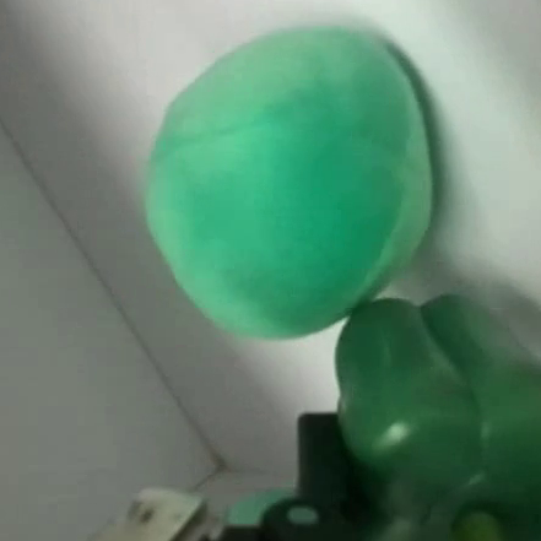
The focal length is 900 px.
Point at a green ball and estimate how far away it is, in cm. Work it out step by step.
Position in the image: (288, 203)
Edges: (159, 248), (423, 117)
Apparent size = √((423 - 159)² + (248 - 117)²) = 295 px
Real size ≈ 6.2 cm
Distance from the camera = focal length · real size / apparent size = 900 · 6.2 / 295 = 18.9 cm
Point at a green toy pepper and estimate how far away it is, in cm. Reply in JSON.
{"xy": [468, 433], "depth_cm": 14.6}
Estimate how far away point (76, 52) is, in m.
0.295
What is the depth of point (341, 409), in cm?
16.2
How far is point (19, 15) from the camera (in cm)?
31.0
